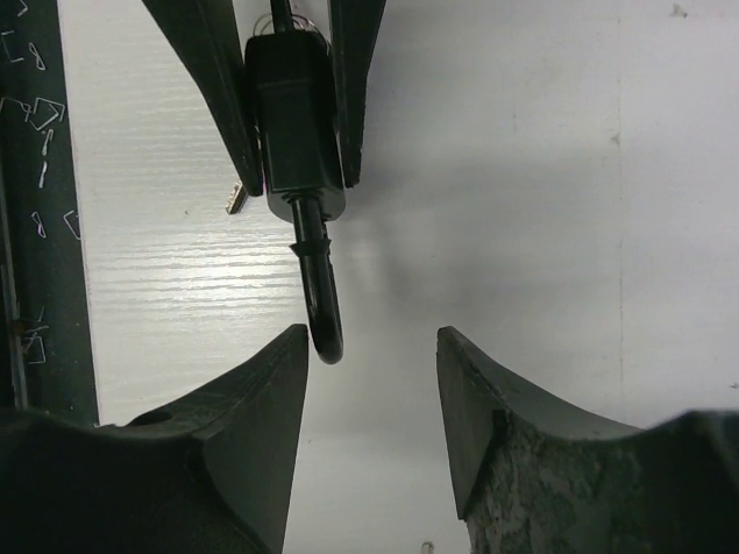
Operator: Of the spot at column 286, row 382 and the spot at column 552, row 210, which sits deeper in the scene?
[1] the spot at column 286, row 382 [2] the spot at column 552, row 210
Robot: 2
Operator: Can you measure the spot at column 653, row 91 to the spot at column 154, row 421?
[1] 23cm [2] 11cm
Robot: 1
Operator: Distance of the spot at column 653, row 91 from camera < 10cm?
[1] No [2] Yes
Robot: 1
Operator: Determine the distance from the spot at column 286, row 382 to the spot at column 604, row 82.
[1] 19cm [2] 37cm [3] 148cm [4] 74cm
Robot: 1
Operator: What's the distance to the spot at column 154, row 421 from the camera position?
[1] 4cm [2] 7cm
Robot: 2
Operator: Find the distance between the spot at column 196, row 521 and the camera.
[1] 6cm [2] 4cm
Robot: 1
